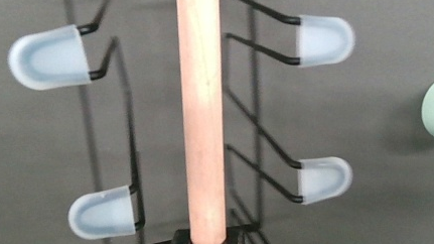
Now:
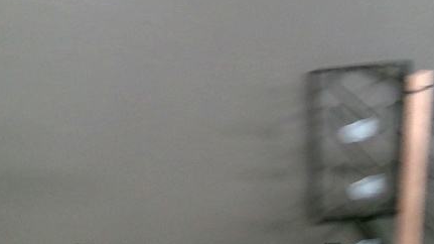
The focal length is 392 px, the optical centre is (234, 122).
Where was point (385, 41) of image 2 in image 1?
out of view
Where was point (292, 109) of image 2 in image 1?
[108, 34]
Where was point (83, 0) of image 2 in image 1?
out of view
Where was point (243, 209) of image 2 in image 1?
[53, 189]
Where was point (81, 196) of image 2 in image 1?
out of view
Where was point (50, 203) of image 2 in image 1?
out of view
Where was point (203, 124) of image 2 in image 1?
out of view
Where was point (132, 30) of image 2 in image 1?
out of view
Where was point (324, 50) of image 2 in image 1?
out of view
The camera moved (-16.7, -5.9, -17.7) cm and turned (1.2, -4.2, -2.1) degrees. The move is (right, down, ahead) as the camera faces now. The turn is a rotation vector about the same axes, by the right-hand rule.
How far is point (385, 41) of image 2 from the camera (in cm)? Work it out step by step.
In image 1: out of view, so can't triangulate
Depth ≈ 52.7 cm
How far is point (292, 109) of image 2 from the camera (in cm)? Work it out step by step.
In image 1: (108, 34)
Lens distortion: small
With the camera's turn undone = (108, 34) rotated by (-1.2, 4.2, 2.1) degrees = (143, 40)
Parallax in x = 143 - 292 = -149 px
Pixels from centre = 143 - 234 = -91 px
Depth = (focal length · move right - pixels from centre · move ahead) / parallax = (392 · (-16.7) - (-91) · (-17.7)) / (-149) = (-6546.4 - 1610.7) / (-149) = -8157.1 / (-149) = 54.7 cm
